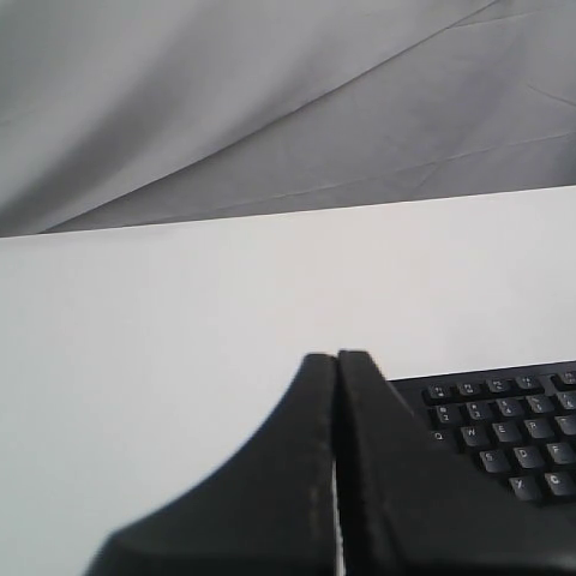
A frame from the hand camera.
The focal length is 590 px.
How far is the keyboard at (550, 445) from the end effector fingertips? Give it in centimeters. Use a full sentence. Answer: From the end effector fingertips to the keyboard at (550, 445) it is 25.4 cm.
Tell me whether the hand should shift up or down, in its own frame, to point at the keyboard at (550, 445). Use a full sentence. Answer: In the gripper frame, pointing straight at the keyboard at (550, 445) requires the gripper to move down.
